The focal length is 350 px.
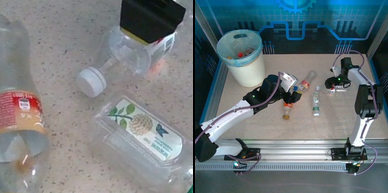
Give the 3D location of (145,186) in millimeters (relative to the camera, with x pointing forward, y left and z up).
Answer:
(357, -50, -92)

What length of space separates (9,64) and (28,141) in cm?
9.4

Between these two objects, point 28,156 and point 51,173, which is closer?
point 28,156

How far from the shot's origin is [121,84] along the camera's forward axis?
0.432 m

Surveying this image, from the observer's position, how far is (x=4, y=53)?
39.3 centimetres

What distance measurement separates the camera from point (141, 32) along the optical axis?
35.1 cm

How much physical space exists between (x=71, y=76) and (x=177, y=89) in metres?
0.131

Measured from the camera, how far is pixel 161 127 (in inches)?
13.06

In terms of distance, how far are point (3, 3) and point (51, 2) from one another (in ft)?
0.223

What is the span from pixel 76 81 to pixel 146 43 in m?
0.112

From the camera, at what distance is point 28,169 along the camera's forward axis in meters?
0.331

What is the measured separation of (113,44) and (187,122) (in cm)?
12.4

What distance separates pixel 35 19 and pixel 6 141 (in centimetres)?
21.9

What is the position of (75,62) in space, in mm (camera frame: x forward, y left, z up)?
(452, 25, 44)

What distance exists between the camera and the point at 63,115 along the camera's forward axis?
1.341 feet

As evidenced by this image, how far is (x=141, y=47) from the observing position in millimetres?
387

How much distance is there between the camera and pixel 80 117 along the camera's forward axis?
407 mm

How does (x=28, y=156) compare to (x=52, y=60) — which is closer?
(x=28, y=156)

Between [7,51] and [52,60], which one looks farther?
[52,60]

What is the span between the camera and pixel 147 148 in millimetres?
320

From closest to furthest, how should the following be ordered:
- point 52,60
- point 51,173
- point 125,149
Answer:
1. point 125,149
2. point 51,173
3. point 52,60

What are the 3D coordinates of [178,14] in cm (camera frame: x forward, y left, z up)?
(32.8, -7.8, 7.9)

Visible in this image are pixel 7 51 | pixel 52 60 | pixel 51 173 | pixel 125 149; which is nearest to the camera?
pixel 125 149
